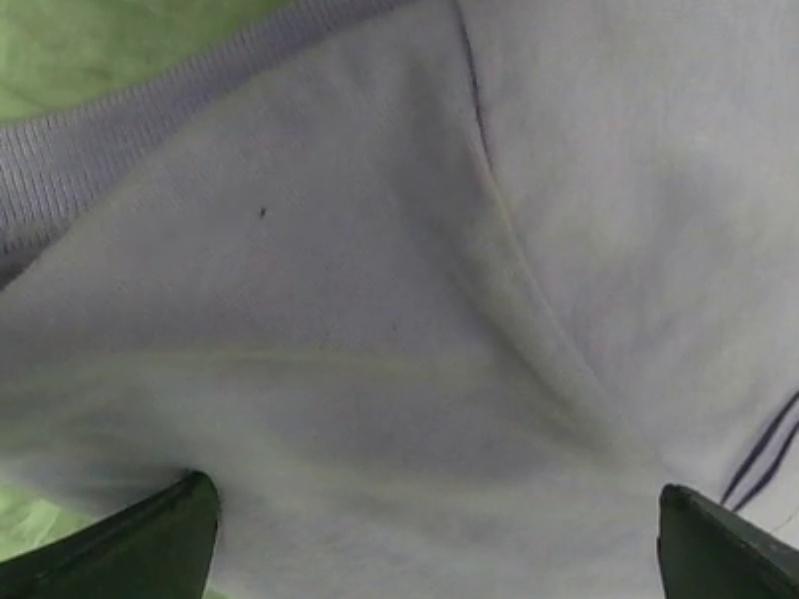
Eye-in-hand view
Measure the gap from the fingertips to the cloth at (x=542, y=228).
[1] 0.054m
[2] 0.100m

1

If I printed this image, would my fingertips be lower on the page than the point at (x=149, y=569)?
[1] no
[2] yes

1

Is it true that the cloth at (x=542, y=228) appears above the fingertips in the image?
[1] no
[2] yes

2

